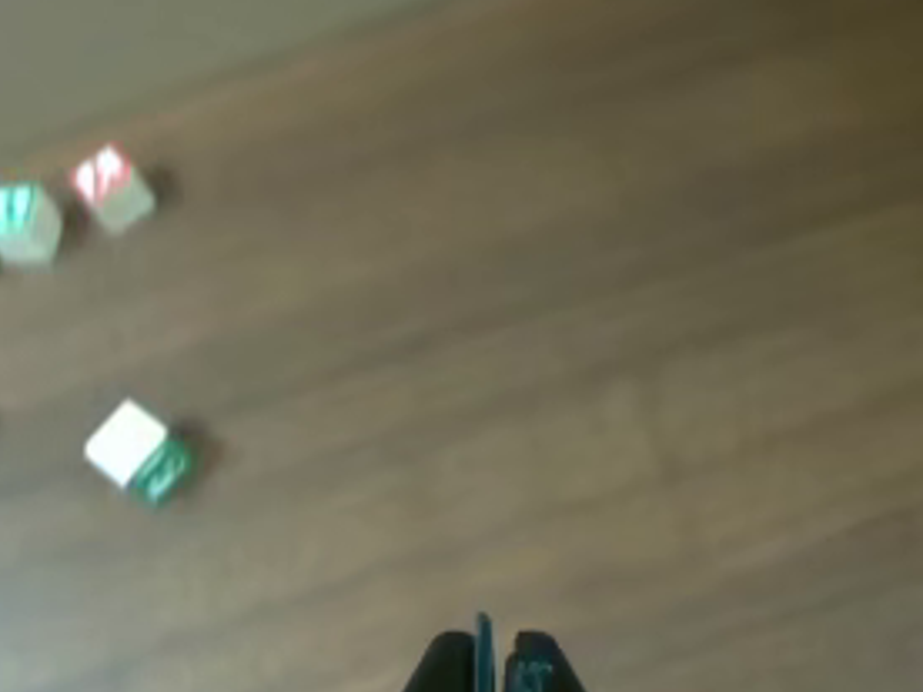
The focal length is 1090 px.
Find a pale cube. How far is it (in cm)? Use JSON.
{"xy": [138, 452], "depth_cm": 48.4}
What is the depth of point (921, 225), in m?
0.511
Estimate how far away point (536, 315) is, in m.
0.522
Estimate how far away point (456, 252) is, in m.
0.552
